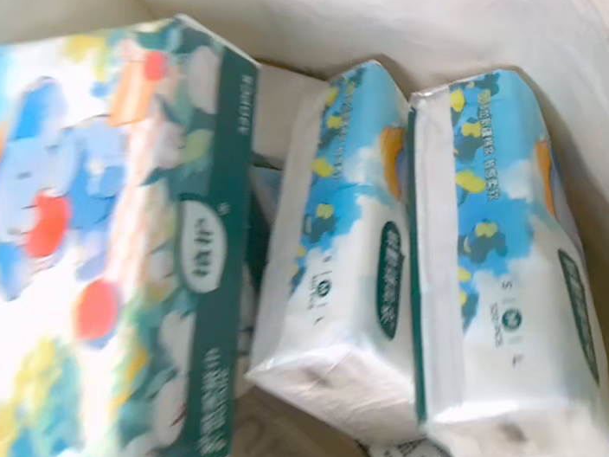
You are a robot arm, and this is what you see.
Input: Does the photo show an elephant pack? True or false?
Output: True.
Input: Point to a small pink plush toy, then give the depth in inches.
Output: Not visible.
